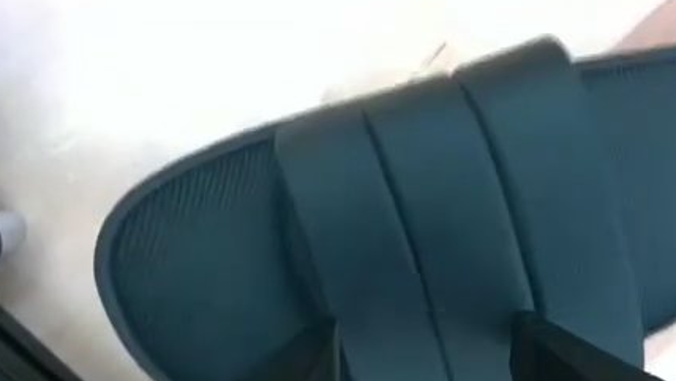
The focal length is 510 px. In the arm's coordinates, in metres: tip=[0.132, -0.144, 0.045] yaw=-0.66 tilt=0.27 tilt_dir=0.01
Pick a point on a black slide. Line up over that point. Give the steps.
Black slide: at (593, 192)
Where the gripper would land: (417, 331)
Gap right in the image ≈ 0.034 m
Gap up in the image ≈ 0.030 m
Image right, in the arm's axes = (cos(yaw), sin(yaw)) = (cos(-0.66), sin(-0.66)) = (0.790, -0.613)
Image up, in the arm's axes = (-sin(yaw), cos(yaw)) = (0.613, 0.790)
Move = gap right * image right + gap up * image up = 0.034 * (0.790, -0.613) + 0.030 * (0.613, 0.790) = (0.045, 0.003) m
Goal = tip + move = (0.132, -0.144) + (0.045, 0.003) = (0.177, -0.141) m
Length of the move = sqrt(0.045^2 + 0.003^2) = 0.045 m
Already lined up (within 0.02 m)? 0.045 >= 0.02, so no
